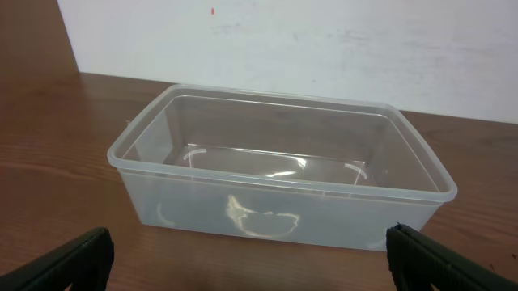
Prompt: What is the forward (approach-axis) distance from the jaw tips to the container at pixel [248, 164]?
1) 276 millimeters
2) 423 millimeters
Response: 1

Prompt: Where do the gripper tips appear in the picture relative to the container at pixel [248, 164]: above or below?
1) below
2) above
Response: 1

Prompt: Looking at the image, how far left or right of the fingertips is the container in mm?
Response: left 16 millimeters

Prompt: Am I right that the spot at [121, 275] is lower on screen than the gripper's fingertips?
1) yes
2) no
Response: 1

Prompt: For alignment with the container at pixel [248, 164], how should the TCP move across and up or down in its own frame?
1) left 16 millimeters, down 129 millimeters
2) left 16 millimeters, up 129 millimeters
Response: 1

